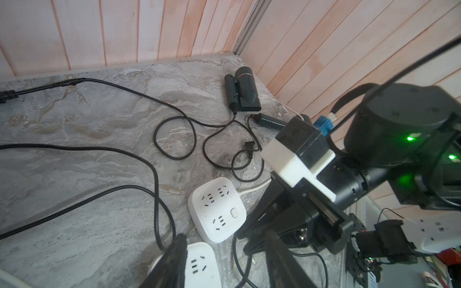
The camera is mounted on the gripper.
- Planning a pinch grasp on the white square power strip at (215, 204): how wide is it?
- about 9.8 cm
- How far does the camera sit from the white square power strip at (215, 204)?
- about 29.3 cm
